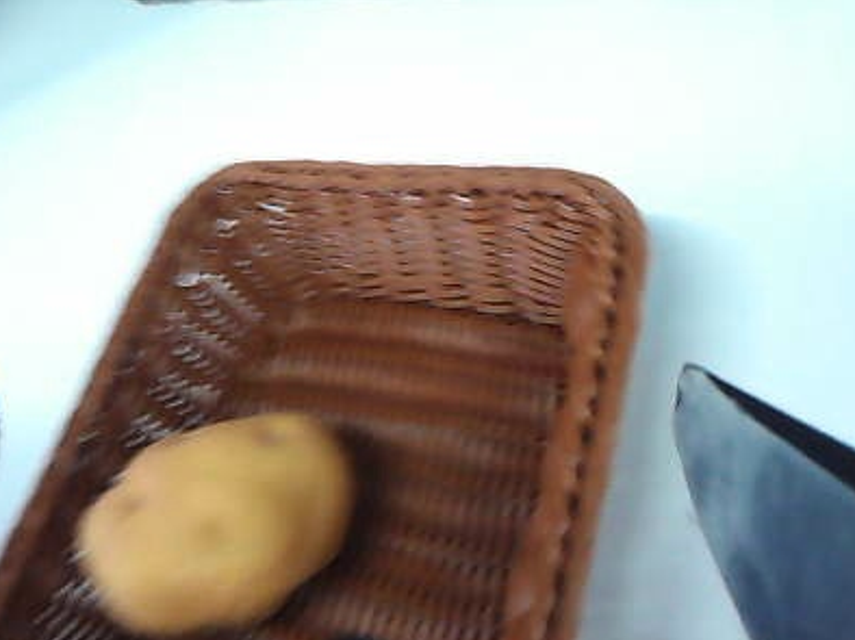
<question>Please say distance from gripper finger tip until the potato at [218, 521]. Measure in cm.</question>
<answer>4.7 cm in a straight line.</answer>
